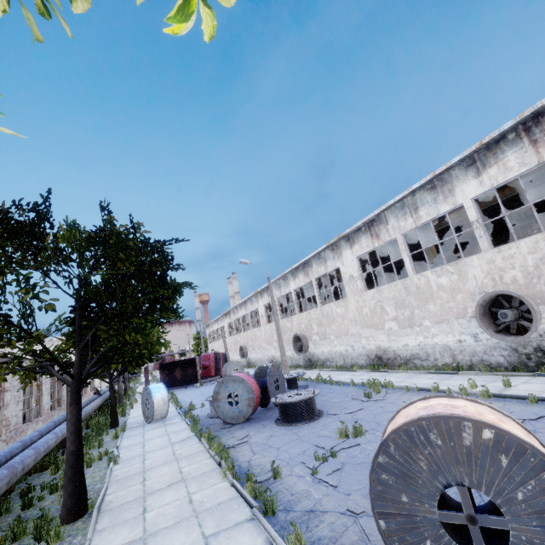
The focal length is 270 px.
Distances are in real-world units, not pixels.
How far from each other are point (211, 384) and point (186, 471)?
22365 mm

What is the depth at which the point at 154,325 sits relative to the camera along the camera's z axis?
31.3ft

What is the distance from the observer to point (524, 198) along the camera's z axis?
2073 centimetres

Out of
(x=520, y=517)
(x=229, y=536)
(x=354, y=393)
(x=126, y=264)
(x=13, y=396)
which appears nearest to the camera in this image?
(x=520, y=517)

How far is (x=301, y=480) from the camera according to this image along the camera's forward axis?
6398 mm

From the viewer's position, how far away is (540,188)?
19.3 metres

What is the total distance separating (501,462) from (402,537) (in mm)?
1442

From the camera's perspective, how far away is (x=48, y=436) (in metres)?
10.8

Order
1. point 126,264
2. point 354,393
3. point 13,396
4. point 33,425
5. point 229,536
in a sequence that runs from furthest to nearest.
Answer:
point 33,425 → point 13,396 → point 354,393 → point 126,264 → point 229,536

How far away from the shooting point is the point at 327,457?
6.98 m

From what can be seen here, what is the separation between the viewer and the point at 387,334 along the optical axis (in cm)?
1802

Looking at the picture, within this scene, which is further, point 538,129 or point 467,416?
point 538,129

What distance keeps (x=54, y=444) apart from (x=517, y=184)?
24024 mm

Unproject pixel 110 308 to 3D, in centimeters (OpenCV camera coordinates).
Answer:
(-458, 102, 769)

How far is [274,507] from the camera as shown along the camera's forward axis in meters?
5.28

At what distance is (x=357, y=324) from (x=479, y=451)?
18122mm

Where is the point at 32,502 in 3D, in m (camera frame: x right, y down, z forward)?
(-6.83, 6.57, 7.77)

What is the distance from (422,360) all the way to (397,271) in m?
24.9

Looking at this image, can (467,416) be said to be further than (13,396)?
No

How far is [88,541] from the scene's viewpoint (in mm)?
5410

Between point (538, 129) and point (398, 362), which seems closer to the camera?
point (538, 129)

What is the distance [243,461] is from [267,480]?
6.01ft

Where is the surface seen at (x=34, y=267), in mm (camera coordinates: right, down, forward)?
(-6657, -131, 7621)
